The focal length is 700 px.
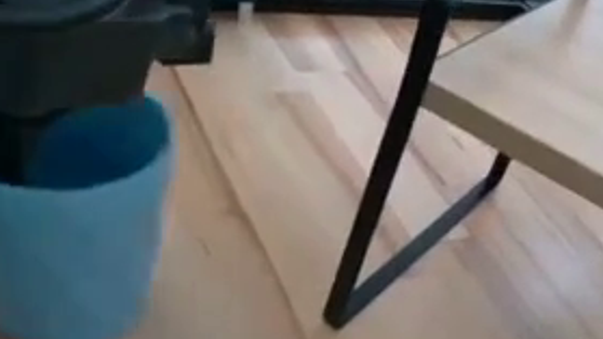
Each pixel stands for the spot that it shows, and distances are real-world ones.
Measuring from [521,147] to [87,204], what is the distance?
0.161 meters

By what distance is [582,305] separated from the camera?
0.405 m

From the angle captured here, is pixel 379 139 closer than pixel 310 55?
Yes

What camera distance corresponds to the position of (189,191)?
1.414 feet

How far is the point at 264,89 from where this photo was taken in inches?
21.47

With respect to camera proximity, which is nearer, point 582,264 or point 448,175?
point 582,264

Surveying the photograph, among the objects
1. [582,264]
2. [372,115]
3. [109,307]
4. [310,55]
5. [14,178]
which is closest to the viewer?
[14,178]

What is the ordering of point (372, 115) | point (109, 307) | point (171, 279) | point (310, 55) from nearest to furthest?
point (109, 307) → point (171, 279) → point (372, 115) → point (310, 55)

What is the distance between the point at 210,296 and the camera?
0.364 m

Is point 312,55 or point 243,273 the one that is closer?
point 243,273

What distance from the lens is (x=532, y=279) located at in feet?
1.371

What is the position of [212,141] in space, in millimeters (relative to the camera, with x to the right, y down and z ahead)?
(-56, -17, 478)

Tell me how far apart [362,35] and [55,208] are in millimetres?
442

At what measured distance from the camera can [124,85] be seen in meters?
0.227

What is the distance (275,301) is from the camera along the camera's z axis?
36.8 centimetres

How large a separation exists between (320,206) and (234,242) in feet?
0.218

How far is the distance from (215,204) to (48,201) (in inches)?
6.67

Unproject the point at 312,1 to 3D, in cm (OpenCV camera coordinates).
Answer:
(1.3, -15.1, 66.7)

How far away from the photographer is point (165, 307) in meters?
0.353

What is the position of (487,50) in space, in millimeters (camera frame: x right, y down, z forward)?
(83, -52, 311)

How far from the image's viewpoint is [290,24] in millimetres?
646

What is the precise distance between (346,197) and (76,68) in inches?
10.29

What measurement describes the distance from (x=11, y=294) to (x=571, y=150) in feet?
0.749
